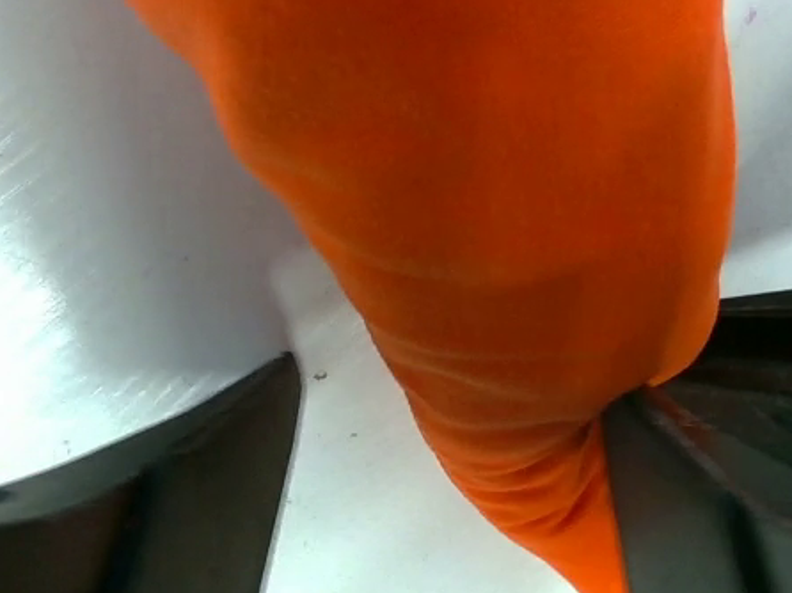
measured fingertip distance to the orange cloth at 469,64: 0.080m.
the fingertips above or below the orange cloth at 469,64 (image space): Below.
